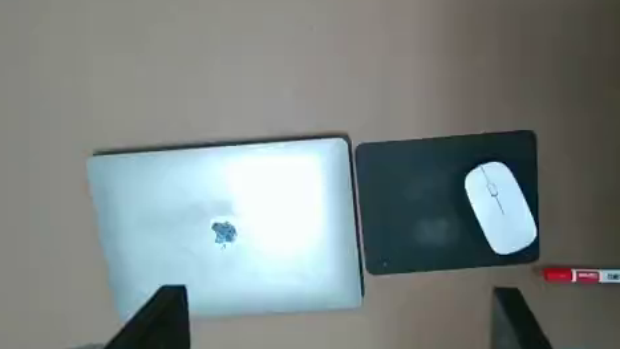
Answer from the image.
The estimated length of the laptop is 31 centimetres.
